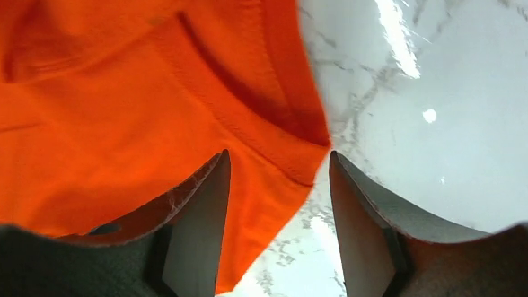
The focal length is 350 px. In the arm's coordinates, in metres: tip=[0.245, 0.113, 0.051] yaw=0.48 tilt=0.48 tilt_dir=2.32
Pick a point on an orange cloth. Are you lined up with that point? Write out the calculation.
Orange cloth: pixel (150, 59)
Where the gripper would land: (288, 126)
Gap right in the image: about -0.068 m
Gap up in the image: about 0.034 m
Image right, in the arm's axes = (cos(yaw), sin(yaw)) = (cos(0.48), sin(0.48)) = (0.887, 0.462)
Image up, in the arm's axes = (-sin(yaw), cos(yaw)) = (-0.462, 0.887)
Move = gap right * image right + gap up * image up = -0.068 * (0.887, 0.462) + 0.034 * (-0.462, 0.887) = (-0.076, -0.001) m
Goal = tip + move = (0.245, 0.113) + (-0.076, -0.001) = (0.169, 0.112) m
Length of the move = sqrt((-0.076)^2 + (-0.001)^2) = 0.076 m
Lined up (within 0.02 m)? 0.076 >= 0.02, so no
